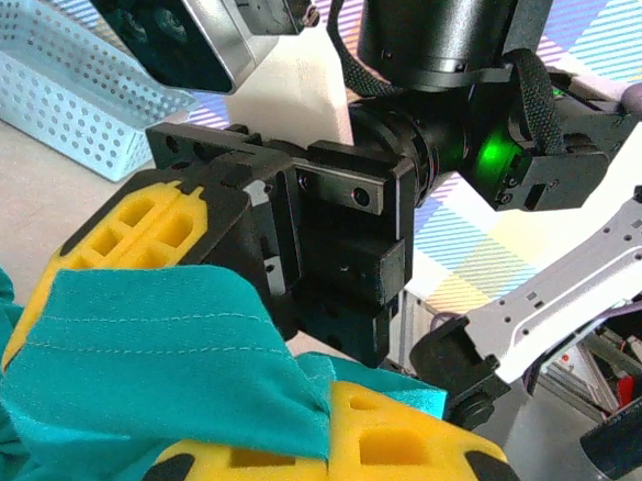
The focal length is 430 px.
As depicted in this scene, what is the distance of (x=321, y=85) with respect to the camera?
123mm

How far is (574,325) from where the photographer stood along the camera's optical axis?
0.365 m

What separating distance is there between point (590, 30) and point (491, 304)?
413mm

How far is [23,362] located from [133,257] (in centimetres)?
3.3

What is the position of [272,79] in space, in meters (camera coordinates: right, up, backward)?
(-0.014, 0.047, -0.128)

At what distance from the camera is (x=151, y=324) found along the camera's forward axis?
8.4cm

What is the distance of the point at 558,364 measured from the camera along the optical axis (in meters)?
0.875

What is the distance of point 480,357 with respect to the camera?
0.382 m

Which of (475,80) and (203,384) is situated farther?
(475,80)

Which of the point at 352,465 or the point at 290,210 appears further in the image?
the point at 290,210

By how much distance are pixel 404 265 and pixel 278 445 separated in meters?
0.077

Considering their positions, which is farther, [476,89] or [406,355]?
[406,355]

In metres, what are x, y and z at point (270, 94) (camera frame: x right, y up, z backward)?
(-0.015, 0.045, -0.133)

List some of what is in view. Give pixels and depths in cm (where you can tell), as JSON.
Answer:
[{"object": "light blue basket", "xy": [56, 84]}, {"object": "t-shirt", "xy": [166, 353], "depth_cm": 7.8}]

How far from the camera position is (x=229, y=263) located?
0.355ft

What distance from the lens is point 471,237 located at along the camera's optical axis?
2.287 feet

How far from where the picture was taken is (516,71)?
0.177m

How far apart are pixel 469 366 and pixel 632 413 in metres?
0.435
